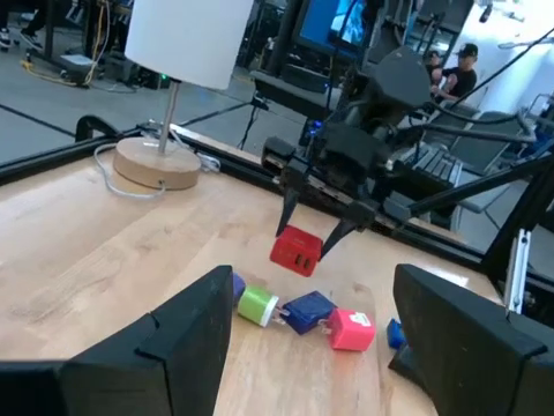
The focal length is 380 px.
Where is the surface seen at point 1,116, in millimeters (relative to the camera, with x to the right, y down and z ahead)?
(-2032, -677, 2742)

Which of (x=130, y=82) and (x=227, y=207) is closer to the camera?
(x=227, y=207)

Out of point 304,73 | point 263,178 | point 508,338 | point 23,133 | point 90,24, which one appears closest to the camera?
point 508,338

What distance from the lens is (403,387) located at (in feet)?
1.214

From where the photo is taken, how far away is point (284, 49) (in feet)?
3.770

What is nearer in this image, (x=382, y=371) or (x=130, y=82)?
(x=382, y=371)

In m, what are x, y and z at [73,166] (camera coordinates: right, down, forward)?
(-0.305, -0.061, 0.558)

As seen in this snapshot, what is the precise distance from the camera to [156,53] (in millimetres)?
499

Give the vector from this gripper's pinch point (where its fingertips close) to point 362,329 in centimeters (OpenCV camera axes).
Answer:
(7.8, 10.5, 27.2)

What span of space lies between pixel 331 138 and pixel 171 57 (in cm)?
26.7

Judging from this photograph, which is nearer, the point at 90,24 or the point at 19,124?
the point at 19,124

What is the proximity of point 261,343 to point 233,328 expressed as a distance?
0.031m

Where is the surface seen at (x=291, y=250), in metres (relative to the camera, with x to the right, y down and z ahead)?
(0.014, 0.042, 0.372)

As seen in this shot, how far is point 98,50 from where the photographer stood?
4.443 m

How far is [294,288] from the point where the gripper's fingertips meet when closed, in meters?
0.364

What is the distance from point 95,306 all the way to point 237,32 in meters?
0.408

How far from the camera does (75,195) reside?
48.9 centimetres

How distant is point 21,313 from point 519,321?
1.167 feet

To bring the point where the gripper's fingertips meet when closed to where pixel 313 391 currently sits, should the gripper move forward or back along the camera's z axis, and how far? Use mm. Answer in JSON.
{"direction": "forward", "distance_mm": 221}

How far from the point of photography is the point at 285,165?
1.384ft

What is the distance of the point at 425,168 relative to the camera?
916 millimetres

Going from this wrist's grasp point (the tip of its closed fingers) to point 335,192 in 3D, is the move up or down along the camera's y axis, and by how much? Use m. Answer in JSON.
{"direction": "up", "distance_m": 0.038}

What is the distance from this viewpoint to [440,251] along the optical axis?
2.302 ft

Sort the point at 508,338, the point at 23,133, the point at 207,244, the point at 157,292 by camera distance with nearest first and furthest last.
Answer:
the point at 508,338
the point at 157,292
the point at 207,244
the point at 23,133

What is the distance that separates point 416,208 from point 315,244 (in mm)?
369

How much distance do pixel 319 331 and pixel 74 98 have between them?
3.931 metres

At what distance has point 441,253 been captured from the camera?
2.301 feet
